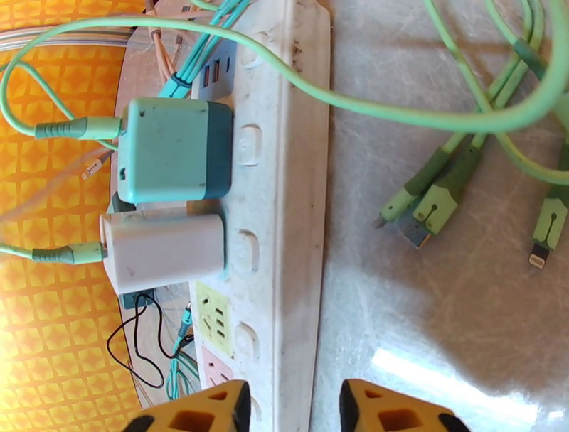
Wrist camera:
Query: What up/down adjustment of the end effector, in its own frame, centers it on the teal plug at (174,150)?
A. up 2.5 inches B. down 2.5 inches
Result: A.
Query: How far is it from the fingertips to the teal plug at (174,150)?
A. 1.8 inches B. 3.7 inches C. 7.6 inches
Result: B.
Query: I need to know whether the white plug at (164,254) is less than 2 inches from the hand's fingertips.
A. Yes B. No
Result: B.
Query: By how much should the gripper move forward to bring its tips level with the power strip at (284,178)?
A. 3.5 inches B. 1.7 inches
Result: B.
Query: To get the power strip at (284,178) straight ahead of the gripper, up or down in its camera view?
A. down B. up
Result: B.
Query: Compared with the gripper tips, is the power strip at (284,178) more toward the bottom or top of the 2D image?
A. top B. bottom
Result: A.
